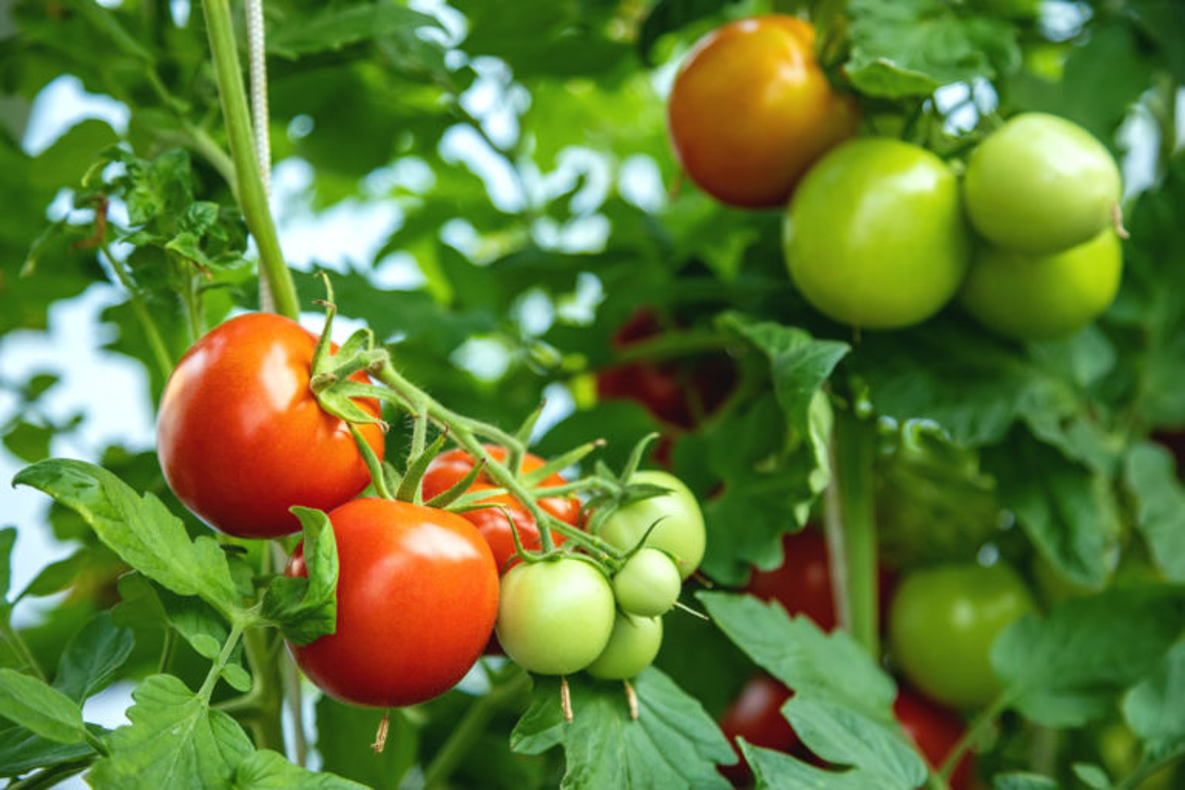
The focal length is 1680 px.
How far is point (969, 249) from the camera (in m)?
0.682
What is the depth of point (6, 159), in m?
0.809
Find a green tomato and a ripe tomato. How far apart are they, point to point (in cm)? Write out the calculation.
Green tomato: pixel (877, 235), depth ~ 65.5 cm
Ripe tomato: pixel (255, 431), depth ~ 49.9 cm
Offset in the image plane ~ 22.3 cm
Depth offset = 65.5 - 49.9 = 15.6 cm
Total distance = sqrt(offset in the image plane**2 + depth offset**2) = sqrt(22.3**2 + 15.6**2) = 27.2 cm
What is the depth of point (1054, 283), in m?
0.688
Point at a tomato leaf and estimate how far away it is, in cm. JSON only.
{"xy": [139, 530], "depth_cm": 47.9}
